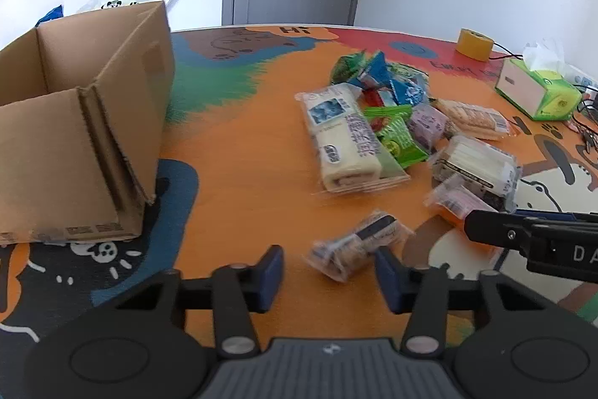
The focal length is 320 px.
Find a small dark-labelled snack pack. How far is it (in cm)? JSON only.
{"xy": [360, 244], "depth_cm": 16.1}
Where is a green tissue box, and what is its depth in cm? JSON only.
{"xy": [537, 92], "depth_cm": 37.3}
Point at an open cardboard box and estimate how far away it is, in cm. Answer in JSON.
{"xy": [77, 132], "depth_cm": 10.1}
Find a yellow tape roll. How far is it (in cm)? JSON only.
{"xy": [474, 44], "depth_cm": 58.1}
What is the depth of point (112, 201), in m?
0.130
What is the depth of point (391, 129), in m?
0.241
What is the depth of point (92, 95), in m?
0.100
